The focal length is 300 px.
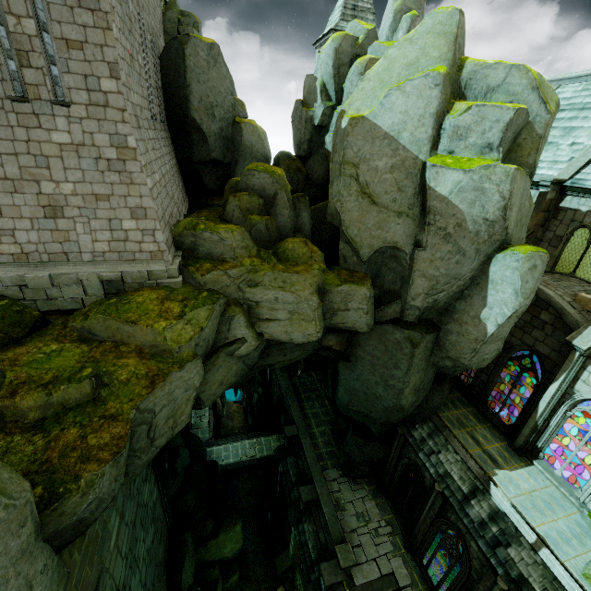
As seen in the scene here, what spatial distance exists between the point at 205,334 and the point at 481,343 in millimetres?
10458

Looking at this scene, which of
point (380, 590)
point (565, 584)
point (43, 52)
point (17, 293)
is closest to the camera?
point (43, 52)

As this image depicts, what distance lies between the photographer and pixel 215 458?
2767cm

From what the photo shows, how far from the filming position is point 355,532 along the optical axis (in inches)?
674

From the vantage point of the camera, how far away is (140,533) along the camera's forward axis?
11430 millimetres

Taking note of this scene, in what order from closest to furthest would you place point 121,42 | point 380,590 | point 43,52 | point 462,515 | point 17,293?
point 43,52
point 121,42
point 17,293
point 462,515
point 380,590

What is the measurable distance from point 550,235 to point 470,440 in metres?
11.5

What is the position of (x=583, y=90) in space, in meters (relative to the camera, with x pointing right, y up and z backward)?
(16.79, 11.94, -17.25)

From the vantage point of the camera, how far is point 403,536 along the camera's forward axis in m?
17.2

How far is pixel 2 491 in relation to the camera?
157 inches

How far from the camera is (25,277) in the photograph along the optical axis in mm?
8992

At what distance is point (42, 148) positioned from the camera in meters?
8.56

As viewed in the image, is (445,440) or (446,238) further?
(445,440)

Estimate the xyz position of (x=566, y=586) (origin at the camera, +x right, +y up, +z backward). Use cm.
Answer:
(923, -992, -1006)

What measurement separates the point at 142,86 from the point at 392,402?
665 inches

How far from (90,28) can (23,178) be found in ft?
14.8

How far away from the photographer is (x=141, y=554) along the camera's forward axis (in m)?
11.4

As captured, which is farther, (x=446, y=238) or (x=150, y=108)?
(x=150, y=108)

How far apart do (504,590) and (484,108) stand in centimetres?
1756

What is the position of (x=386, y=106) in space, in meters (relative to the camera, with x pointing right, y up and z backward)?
(3.39, 7.04, -11.02)

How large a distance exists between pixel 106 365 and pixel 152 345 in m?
1.17

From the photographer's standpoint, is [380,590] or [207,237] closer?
[207,237]

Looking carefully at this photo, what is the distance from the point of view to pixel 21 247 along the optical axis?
914cm
